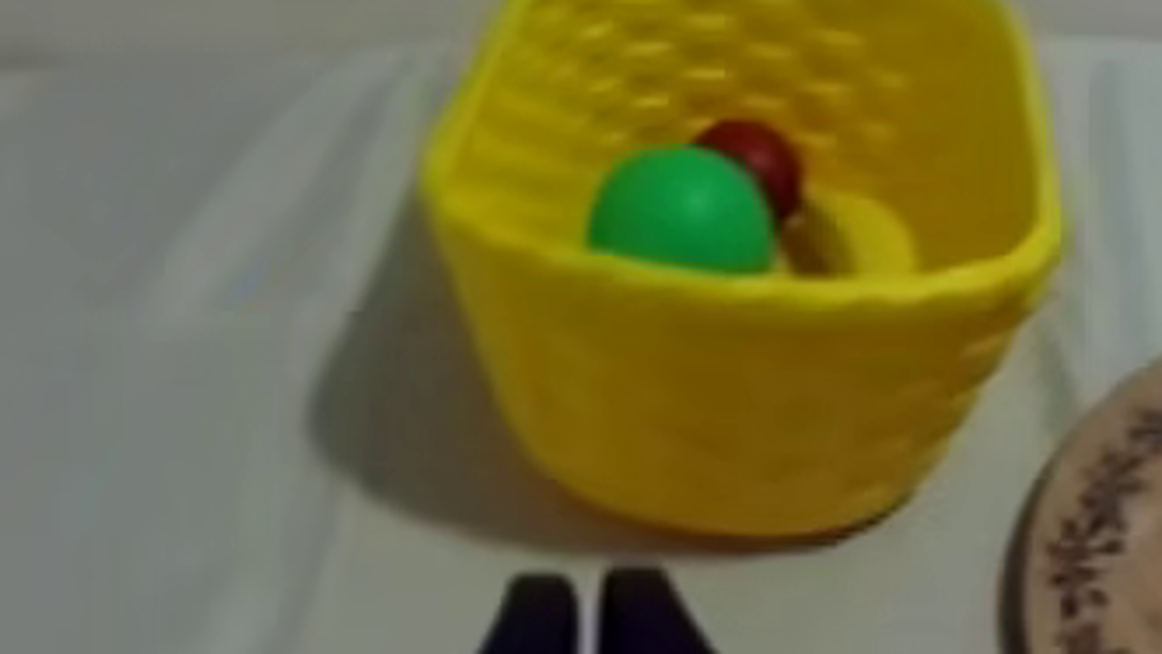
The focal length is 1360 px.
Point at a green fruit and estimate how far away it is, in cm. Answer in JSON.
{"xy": [684, 208], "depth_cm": 44.0}
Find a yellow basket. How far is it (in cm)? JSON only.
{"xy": [740, 403], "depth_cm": 36.2}
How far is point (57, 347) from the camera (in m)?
0.53
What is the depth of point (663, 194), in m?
0.44
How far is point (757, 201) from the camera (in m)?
0.46
